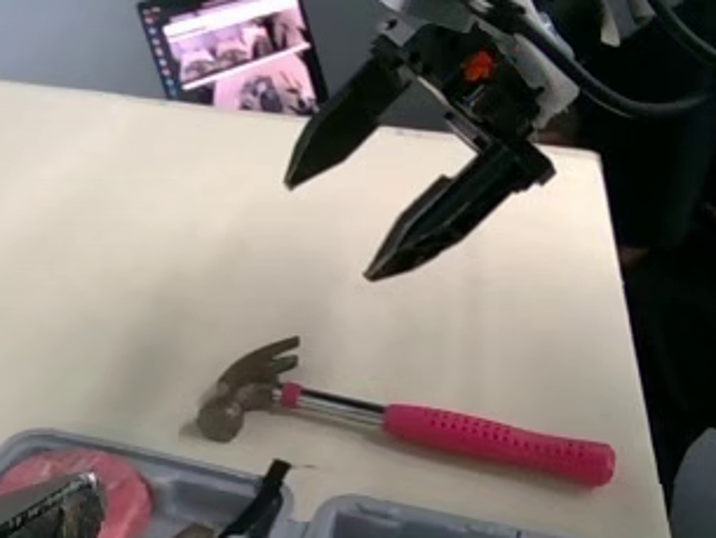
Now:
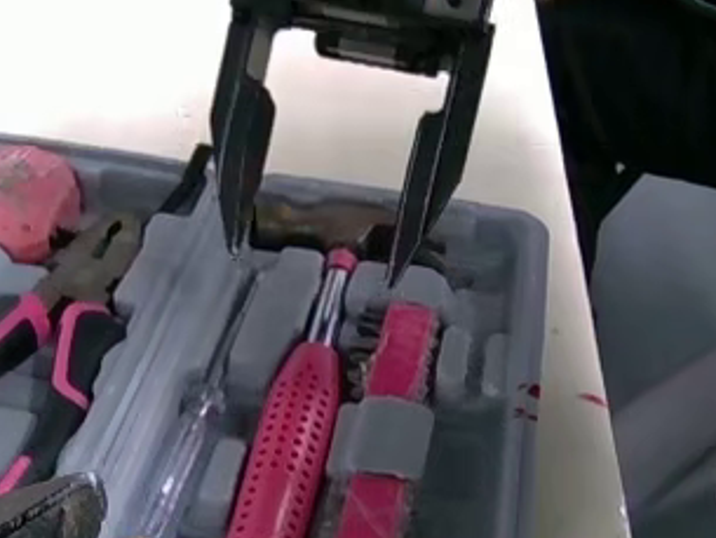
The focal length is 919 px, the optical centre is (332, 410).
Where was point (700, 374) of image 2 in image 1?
out of view
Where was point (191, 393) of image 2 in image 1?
out of view
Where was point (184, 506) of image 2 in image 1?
out of view
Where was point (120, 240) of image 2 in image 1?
out of view
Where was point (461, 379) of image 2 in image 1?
out of view
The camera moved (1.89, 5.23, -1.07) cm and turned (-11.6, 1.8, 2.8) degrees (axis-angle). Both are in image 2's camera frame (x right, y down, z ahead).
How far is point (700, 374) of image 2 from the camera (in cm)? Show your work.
Same point in image 1: out of view, so can't triangulate
Depth: about 44.1 cm
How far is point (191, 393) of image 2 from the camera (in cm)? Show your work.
Same point in image 1: out of view, so can't triangulate
Depth: about 27.4 cm
